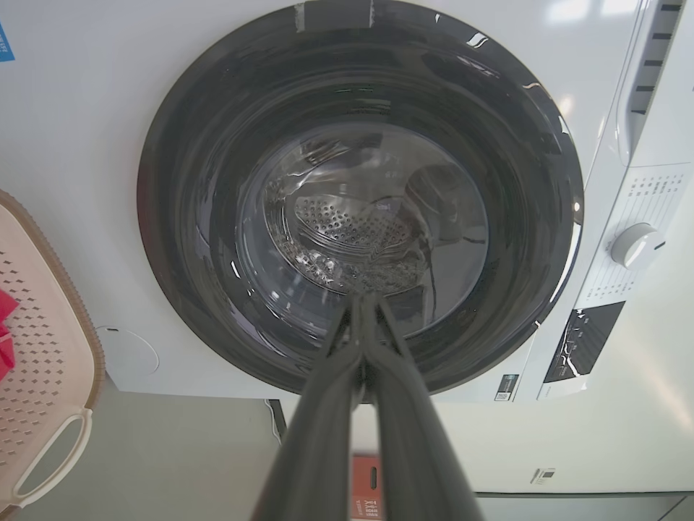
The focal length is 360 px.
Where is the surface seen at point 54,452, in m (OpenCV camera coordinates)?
(-0.323, 0.212, 0.396)

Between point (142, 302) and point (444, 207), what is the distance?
40.8cm

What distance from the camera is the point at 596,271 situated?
41.5cm

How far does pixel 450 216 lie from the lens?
0.40 meters

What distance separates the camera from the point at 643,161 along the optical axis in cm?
33.8

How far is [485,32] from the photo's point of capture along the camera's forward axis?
286 millimetres

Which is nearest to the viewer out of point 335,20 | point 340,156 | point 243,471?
point 335,20

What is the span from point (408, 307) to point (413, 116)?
10.02 inches

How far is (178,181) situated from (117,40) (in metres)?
0.13

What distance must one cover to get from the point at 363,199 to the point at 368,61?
0.507ft

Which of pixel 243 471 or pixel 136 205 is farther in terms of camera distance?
pixel 243 471

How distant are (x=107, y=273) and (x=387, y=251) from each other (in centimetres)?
35.7

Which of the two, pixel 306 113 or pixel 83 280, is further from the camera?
pixel 83 280

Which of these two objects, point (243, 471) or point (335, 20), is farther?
point (243, 471)

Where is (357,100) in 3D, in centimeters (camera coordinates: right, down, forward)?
(0.9, -15.0, 32.5)

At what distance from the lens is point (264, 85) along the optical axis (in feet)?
1.03

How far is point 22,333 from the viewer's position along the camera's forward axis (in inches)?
15.51

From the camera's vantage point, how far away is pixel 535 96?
0.29 m

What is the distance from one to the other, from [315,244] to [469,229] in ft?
0.62

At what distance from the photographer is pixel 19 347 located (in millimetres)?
401

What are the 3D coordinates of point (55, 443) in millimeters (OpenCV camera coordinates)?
(-324, 204, 399)

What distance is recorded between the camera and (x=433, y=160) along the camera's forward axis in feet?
1.19

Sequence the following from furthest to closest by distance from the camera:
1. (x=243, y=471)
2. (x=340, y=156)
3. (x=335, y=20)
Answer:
(x=243, y=471) → (x=340, y=156) → (x=335, y=20)
